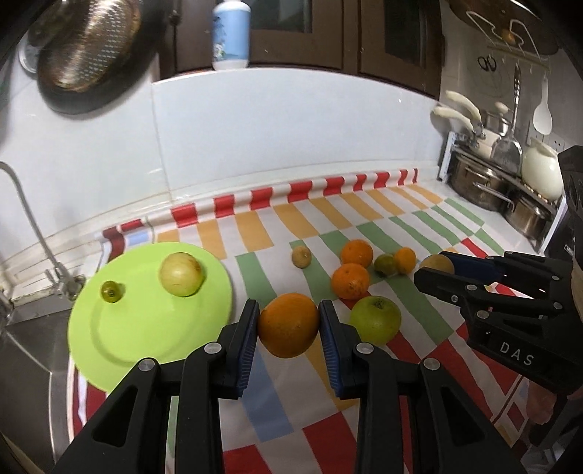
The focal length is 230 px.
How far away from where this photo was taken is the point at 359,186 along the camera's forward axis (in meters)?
0.47

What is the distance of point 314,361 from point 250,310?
0.385 feet

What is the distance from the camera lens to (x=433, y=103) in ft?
1.45

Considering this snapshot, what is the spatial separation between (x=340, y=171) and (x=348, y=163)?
1.13 inches

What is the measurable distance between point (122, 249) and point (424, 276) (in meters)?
0.42

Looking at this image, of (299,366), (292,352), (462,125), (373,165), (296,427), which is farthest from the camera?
(462,125)

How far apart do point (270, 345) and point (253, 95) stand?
0.35 m

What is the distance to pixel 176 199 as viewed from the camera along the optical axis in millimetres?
347

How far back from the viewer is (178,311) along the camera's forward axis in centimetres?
21.5

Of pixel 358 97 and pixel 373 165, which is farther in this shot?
pixel 373 165

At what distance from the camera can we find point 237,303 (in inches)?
9.25

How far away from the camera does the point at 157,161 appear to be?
0.30 meters

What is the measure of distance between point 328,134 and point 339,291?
0.30 metres

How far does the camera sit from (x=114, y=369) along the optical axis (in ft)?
0.45

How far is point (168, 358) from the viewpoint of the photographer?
163 mm

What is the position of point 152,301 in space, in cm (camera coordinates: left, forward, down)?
(16.3, 22.2, 7.4)

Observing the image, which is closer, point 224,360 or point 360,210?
point 224,360

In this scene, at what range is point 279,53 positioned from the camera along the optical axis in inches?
12.86

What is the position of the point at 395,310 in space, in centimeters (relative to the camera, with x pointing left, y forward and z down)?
(-9.5, 18.2, 6.6)

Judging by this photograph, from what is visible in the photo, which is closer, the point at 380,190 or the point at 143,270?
the point at 143,270

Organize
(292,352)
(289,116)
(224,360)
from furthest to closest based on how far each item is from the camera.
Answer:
(289,116)
(292,352)
(224,360)

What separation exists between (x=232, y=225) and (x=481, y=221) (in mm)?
519

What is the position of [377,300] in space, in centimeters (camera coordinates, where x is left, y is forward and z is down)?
(-7.9, 19.1, 5.7)
